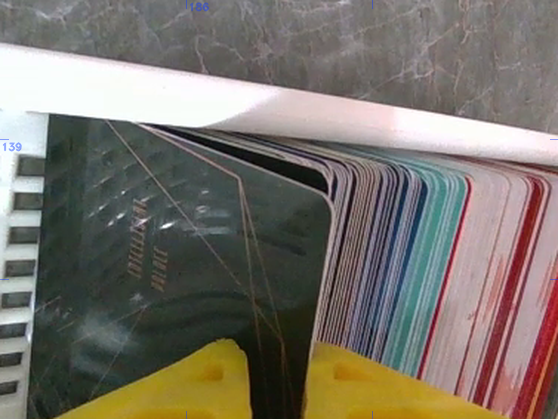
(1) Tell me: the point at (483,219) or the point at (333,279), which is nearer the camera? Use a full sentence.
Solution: The nearer to the camera, of the point at (483,219) and the point at (333,279), is the point at (333,279).
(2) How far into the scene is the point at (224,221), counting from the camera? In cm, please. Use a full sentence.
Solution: Looking through the camera, the point at (224,221) is about 9.0 cm away.
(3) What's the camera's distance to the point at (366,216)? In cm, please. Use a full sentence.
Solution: Measured from the camera, the point at (366,216) is 10.5 cm away.
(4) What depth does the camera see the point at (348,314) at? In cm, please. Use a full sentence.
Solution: Along the camera's viewing axis, the point at (348,314) is 11.1 cm out.
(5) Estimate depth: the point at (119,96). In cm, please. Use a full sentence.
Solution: The range from the camera to the point at (119,96) is 8.3 cm.
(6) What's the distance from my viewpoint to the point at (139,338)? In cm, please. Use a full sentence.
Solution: Along the camera's viewing axis, the point at (139,338) is 10.7 cm out.
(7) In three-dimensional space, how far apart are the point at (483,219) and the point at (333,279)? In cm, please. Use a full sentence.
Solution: The point at (483,219) and the point at (333,279) sit about 4.1 cm from each other.
